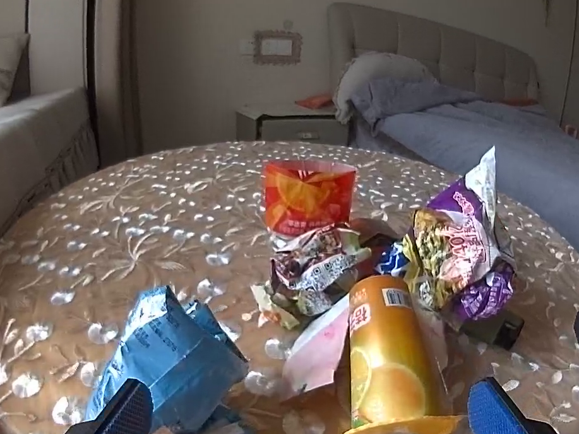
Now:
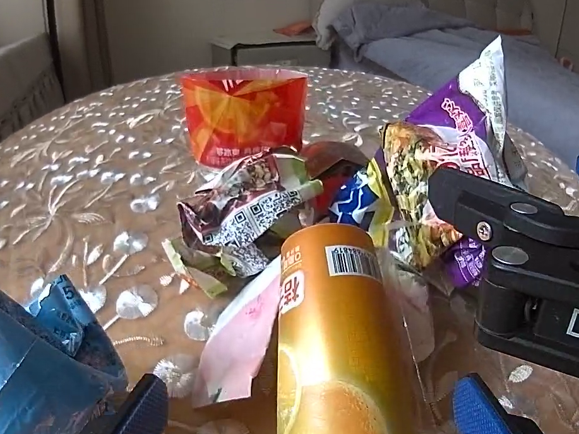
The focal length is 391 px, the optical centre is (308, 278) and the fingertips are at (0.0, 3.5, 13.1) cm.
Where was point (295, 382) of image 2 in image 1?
[367, 366]
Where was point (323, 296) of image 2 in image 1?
[382, 317]
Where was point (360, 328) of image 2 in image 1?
[406, 337]
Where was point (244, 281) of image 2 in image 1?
[311, 318]
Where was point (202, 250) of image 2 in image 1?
[283, 294]
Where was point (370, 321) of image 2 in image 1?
[412, 332]
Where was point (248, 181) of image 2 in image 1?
[321, 246]
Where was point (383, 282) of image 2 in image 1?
[416, 314]
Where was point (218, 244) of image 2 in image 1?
[299, 289]
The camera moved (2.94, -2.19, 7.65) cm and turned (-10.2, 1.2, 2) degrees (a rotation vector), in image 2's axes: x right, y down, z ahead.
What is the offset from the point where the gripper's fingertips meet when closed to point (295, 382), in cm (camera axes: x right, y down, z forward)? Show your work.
Same point in image 1: (367, 366)
Lens distortion: small
Corrected for the turn = (367, 366) rotated by (10.2, -1.2, -2) degrees = (359, 293)
Shift in y = 293 − 382 = -89 px
Pixels from centre = 293 − 278 = 15 px
Depth = (focal length × move down − pixels from centre × move ahead) / shift = (391 × (-2.19) − 15 × 7.65) / (-89) = (-856.29 − 114.75) / (-89) = -971.04 / (-89) = 10.9 cm
Right of the camera = (x − centre x) × depth / focal length = (295 − 308) × 10.9 / 391 = -0.4 cm
Down from the camera = (y − centre y) × depth / focal length = (382 − 278) × 10.9 / 391 = 2.9 cm
From the fingertips = (right, down, depth) − fingertips = (-0.4, 2.9, 10.9) − (0.0, 3.5, 13.1) = (-0.4, -0.6, -2.2) cm
Between the fingers? maybe
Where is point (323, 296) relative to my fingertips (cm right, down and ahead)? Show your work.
Same point in image 1: (382, 317)
Lens distortion: small
Corrected for the turn = (382, 317) rotated by (10.2, -1.2, -2) degrees = (374, 245)
Shift in x = 374 − 323 = 51 px
Pixels from centre = 374 − 308 = 66 px
Depth = (focal length × move right − pixels from centre × move ahead) / shift = (391 × 2.94 − 66 × 7.65) / 51 = (1149.54 − 504.9) / 51 = 644.64 / 51 = 12.6 cm
Right of the camera = (x − centre x) × depth / focal length = (323 − 308) × 12.6 / 391 = 0.5 cm
Down from the camera = (y − centre y) × depth / focal length = (296 − 278) × 12.6 / 391 = 0.6 cm
From the fingertips = (right, down, depth) − fingertips = (0.5, 0.6, 12.6) − (0.0, 3.5, 13.1) = (0.5, -2.9, -0.5) cm
Between the fingers? no
